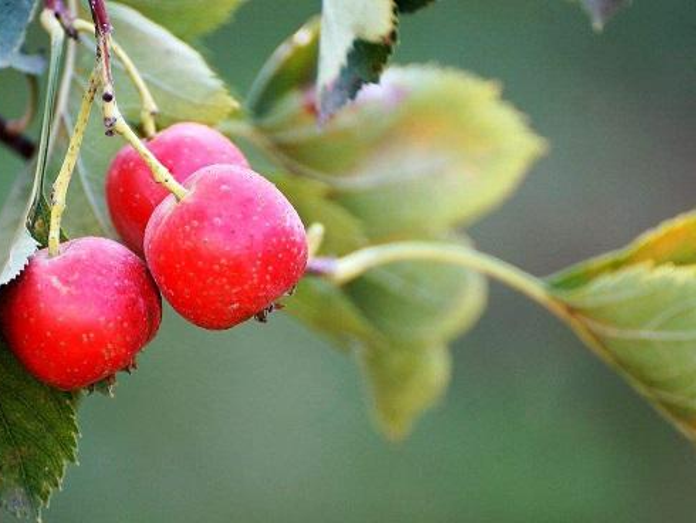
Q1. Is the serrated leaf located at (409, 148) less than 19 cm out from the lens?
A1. no

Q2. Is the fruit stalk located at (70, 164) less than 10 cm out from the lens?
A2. no

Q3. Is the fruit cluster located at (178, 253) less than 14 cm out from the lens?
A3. no

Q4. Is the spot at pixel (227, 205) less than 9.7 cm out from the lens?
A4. no

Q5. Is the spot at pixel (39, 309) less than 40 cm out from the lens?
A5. yes

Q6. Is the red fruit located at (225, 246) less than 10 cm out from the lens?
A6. no

